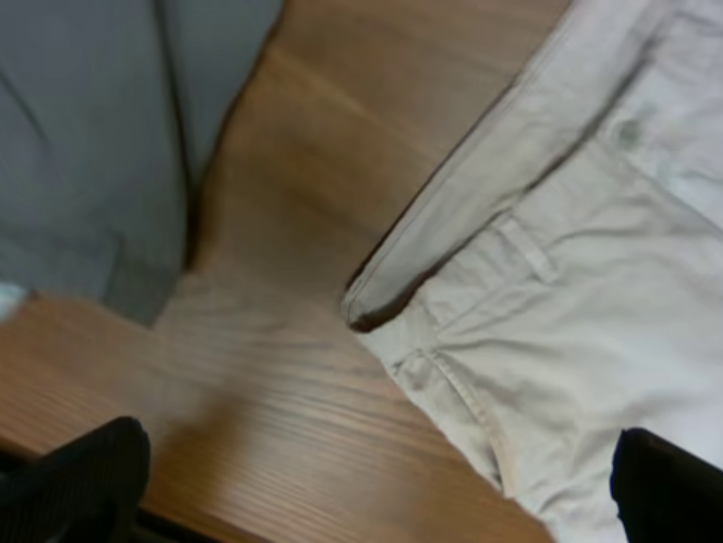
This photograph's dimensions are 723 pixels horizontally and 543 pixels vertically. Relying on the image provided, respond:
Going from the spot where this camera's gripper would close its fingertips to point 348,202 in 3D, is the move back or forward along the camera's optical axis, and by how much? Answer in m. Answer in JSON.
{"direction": "forward", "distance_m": 0.237}

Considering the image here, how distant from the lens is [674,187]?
31.9 cm

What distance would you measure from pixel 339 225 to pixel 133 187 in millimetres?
129

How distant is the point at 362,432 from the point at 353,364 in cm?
5.9

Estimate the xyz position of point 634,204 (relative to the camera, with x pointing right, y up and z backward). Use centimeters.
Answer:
(18.6, 4.6, -32.3)

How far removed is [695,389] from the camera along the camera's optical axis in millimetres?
358

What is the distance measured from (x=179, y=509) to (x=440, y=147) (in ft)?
1.17

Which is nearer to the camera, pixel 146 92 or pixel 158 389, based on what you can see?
pixel 146 92

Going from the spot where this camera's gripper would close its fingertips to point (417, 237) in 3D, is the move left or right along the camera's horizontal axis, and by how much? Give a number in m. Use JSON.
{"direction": "right", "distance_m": 0.036}

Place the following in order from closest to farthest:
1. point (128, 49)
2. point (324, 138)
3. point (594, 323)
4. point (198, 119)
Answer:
1. point (128, 49)
2. point (198, 119)
3. point (324, 138)
4. point (594, 323)

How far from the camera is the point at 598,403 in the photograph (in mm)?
358

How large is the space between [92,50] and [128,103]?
30 millimetres

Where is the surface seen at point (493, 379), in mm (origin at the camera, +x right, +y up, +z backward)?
(97, -79, -354)

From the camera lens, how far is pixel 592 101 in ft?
1.01

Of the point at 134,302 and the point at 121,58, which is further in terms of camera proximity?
the point at 134,302

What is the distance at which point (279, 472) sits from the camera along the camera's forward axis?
1.296ft

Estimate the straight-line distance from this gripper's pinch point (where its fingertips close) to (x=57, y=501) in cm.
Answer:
5.3

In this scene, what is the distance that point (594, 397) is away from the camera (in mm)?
357

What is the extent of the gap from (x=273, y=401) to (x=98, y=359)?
0.439ft

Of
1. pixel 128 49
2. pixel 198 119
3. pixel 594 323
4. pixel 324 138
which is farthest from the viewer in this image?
pixel 594 323

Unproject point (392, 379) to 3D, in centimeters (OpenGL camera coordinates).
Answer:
(2.4, -8.1, -36.8)

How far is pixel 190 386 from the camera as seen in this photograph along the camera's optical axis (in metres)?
0.38

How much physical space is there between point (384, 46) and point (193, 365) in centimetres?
26.2

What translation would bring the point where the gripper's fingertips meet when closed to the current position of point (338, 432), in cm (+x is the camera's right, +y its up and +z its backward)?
(-2.1, -9.1, -28.8)

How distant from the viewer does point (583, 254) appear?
0.33 m

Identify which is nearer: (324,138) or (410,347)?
(324,138)

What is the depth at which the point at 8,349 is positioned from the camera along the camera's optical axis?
1.227 feet
